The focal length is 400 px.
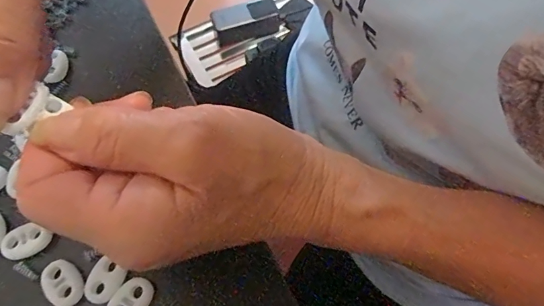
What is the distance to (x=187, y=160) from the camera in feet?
0.445

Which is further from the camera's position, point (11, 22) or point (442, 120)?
point (442, 120)

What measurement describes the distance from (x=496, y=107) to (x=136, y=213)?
0.139m

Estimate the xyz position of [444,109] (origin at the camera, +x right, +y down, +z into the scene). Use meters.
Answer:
(0.081, -0.021, 0.183)

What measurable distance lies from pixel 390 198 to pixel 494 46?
0.229 feet

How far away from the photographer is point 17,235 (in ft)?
0.651

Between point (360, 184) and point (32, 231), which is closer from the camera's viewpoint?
point (360, 184)

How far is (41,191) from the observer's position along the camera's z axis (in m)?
0.140

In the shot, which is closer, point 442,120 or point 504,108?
point 504,108

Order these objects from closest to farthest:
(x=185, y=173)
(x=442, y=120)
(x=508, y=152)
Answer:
(x=185, y=173)
(x=508, y=152)
(x=442, y=120)

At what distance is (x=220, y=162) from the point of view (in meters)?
0.139

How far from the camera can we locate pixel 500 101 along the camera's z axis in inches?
5.88

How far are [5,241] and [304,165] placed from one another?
152mm

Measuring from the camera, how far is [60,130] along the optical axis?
0.493ft

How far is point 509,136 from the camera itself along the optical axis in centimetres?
15.3

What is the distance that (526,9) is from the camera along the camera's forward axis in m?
0.133

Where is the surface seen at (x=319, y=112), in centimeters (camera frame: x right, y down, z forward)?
(3.7, -3.2, 31.0)

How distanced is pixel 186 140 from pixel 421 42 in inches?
4.53

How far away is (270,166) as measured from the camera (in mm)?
148

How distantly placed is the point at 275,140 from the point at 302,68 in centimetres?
19.7

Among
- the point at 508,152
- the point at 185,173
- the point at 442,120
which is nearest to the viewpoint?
the point at 185,173

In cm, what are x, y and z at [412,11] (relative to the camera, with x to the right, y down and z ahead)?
(6.4, -6.4, 17.6)

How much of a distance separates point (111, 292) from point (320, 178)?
111mm
